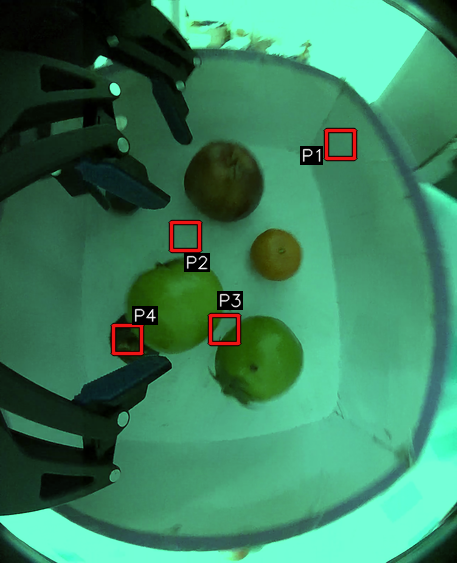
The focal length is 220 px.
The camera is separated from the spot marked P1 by 0.147 m.
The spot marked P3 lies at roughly 0.177 m from the camera.
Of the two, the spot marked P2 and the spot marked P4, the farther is the spot marked P2.
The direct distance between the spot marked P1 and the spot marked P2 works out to 0.168 m.
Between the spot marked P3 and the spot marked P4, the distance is 0.079 m.
